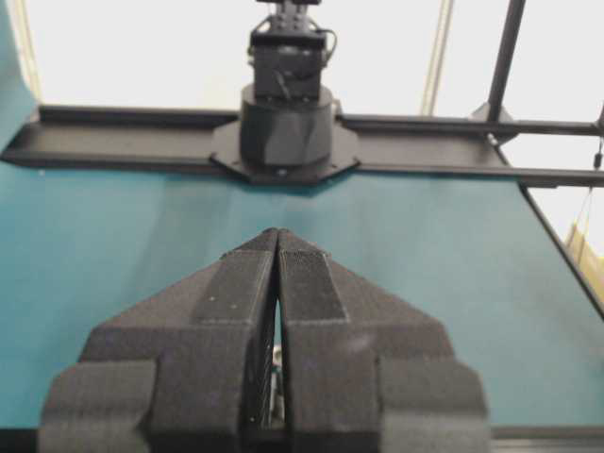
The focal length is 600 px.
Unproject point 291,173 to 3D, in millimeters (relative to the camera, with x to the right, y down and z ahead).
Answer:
(0, -58, 708)

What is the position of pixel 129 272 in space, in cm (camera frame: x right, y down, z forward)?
(-14.9, 4.6, 55.5)

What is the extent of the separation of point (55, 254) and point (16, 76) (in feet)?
1.22

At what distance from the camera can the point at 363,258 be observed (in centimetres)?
58.2

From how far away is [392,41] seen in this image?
1.41m

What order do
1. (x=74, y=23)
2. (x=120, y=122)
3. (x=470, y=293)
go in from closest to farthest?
1. (x=470, y=293)
2. (x=120, y=122)
3. (x=74, y=23)

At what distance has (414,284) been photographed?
54.8cm

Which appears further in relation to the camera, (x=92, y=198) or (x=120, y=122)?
(x=120, y=122)

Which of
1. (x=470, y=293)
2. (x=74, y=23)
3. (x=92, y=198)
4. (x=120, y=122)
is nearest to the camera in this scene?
(x=470, y=293)

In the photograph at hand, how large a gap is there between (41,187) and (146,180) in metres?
0.12

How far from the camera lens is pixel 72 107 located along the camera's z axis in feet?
2.86

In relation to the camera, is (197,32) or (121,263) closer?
(121,263)

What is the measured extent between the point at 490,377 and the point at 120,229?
0.38 metres

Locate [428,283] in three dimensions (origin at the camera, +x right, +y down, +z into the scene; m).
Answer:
(0.126, 0.056, 0.550)

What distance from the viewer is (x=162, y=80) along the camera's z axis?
4.803 feet

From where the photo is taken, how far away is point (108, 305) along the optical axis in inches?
20.32

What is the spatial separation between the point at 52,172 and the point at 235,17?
0.82m

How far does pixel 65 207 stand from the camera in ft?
2.14

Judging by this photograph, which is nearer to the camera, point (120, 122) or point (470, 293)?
point (470, 293)

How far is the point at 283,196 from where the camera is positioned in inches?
26.87

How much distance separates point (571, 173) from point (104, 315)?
0.58 metres

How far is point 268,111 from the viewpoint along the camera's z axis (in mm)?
686

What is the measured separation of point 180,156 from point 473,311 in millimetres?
421
